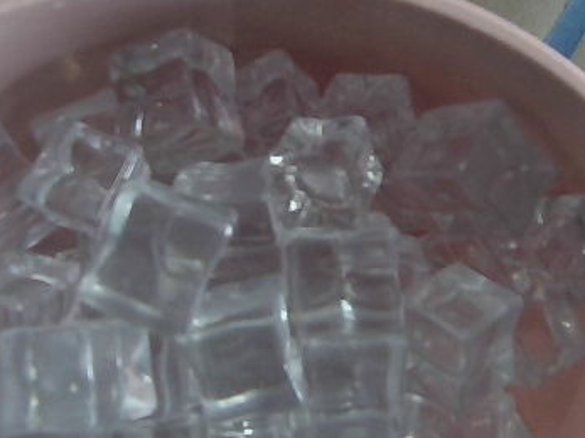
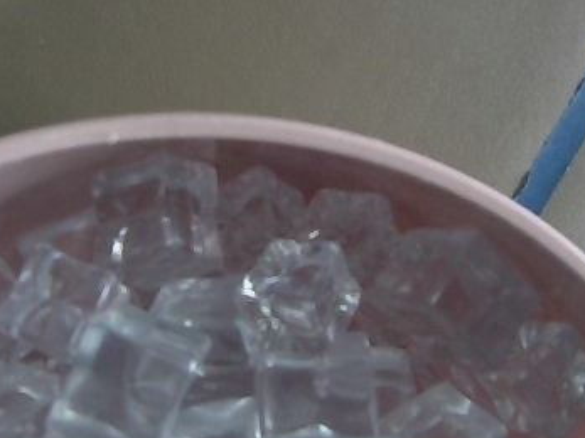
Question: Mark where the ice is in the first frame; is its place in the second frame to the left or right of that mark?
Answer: right

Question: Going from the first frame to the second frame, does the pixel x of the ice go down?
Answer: no

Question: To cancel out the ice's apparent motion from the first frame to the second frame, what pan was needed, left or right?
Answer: right

